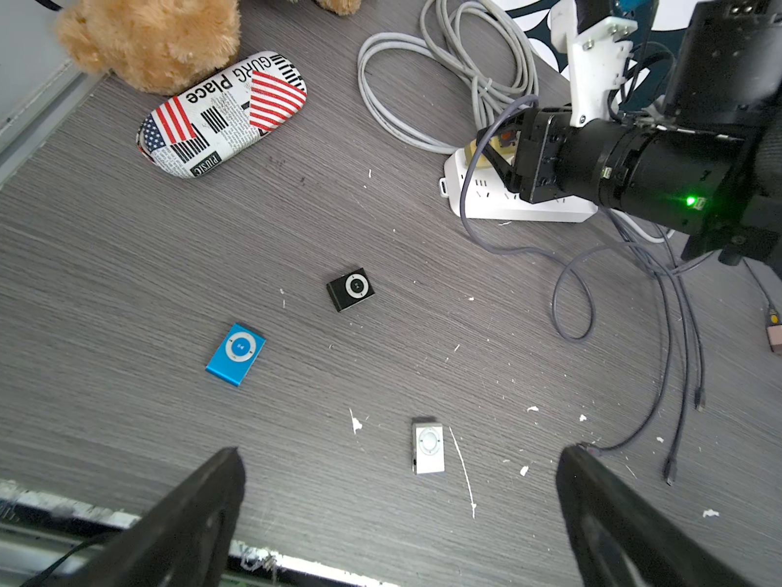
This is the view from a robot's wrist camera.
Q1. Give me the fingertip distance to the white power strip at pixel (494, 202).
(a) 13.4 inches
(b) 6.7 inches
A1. a

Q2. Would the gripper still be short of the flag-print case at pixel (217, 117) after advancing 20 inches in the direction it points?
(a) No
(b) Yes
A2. a

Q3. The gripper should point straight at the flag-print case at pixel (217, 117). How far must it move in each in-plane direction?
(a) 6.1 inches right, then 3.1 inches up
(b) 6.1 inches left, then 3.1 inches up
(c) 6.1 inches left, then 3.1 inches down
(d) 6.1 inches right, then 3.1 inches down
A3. b

